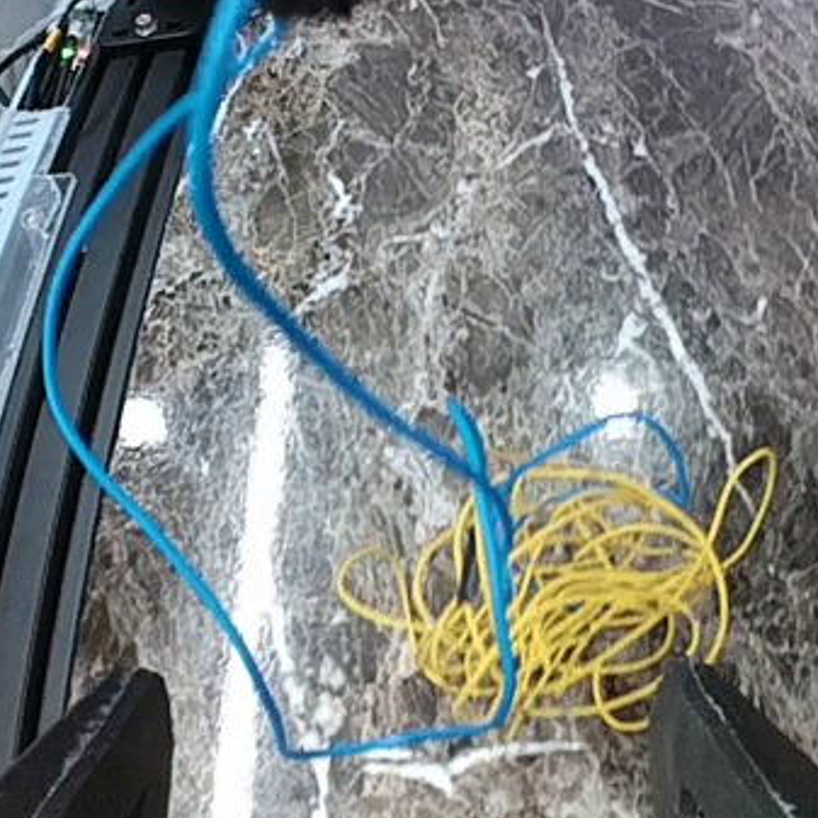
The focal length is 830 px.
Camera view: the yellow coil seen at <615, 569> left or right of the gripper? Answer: Right
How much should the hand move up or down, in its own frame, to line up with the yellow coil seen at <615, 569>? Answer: 0.11 m down
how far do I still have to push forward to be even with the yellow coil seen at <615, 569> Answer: 0.13 m
